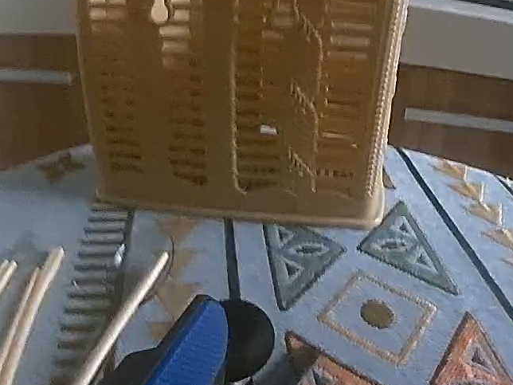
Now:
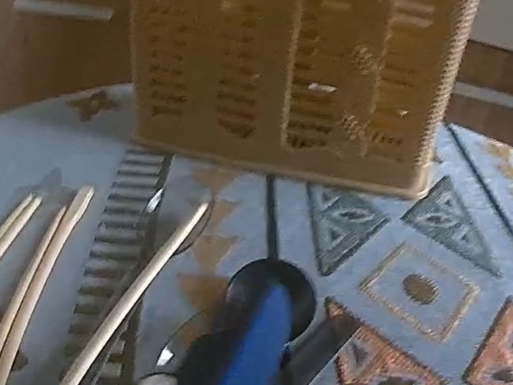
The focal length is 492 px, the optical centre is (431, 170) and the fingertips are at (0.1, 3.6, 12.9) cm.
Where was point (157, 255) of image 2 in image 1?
[124, 306]
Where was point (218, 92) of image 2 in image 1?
[171, 144]
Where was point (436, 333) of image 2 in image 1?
[396, 355]
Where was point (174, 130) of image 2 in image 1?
[134, 185]
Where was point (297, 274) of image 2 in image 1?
[256, 311]
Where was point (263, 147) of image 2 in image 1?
[218, 192]
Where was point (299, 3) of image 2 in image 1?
[233, 52]
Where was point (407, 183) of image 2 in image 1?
[360, 213]
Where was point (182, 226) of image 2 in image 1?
[147, 276]
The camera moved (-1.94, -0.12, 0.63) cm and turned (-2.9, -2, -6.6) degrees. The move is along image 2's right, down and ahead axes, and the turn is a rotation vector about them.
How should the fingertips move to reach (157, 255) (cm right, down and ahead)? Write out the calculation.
In image 1: (124, 306)
Lens distortion: too large to triangulate
Depth: about 19.0 cm
Right of the camera: about -12.0 cm
Down from the camera: about 3.8 cm
Offset = (right, down, depth) - fingertips = (-12.0, 3.8, 19.0) - (0.1, 3.6, 12.9) = (-12.1, 0.2, 6.1) cm
Between the fingers? no
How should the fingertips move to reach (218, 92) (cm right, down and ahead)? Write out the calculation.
In image 1: (171, 144)
Lens distortion: too large to triangulate
Depth: about 24.2 cm
Right of the camera: about -11.3 cm
Down from the camera: about -4.2 cm
Offset = (right, down, depth) - fingertips = (-11.3, -4.2, 24.2) - (0.1, 3.6, 12.9) = (-11.4, -7.8, 11.3) cm
Between the fingers? no
